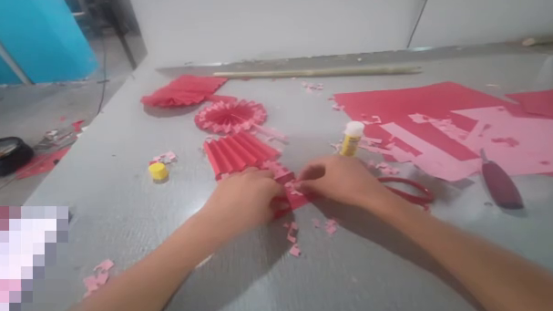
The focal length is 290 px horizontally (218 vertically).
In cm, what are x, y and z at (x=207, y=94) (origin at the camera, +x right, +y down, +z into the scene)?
(-17.0, -19.7, 68.0)

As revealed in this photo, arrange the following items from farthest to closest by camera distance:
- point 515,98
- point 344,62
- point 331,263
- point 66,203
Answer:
point 344,62 → point 515,98 → point 66,203 → point 331,263

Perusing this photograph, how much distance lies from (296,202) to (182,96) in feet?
1.486

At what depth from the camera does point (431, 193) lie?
1.445ft

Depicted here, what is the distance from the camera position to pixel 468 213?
41.6 cm

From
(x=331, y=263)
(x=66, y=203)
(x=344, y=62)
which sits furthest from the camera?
(x=344, y=62)

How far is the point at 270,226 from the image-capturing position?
0.387m

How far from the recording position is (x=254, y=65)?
0.866 metres

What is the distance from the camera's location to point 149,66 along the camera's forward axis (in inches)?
35.48

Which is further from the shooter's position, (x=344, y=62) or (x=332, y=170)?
(x=344, y=62)

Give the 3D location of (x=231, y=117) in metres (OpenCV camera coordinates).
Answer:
(-0.096, -0.104, 0.590)

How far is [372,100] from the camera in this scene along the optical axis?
0.675m

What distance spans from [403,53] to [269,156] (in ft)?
2.428

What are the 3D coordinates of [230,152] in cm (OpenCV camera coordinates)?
(-8.2, -0.7, 50.3)

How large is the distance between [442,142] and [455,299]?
12.70 inches

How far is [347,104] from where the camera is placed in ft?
2.156

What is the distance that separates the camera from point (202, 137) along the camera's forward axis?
548mm

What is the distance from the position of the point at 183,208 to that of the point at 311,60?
0.730 m

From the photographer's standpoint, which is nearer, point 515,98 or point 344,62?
point 515,98

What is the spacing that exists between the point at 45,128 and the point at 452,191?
8.704 ft

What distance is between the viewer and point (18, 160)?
1.654 m

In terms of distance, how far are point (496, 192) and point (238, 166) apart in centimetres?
35.6
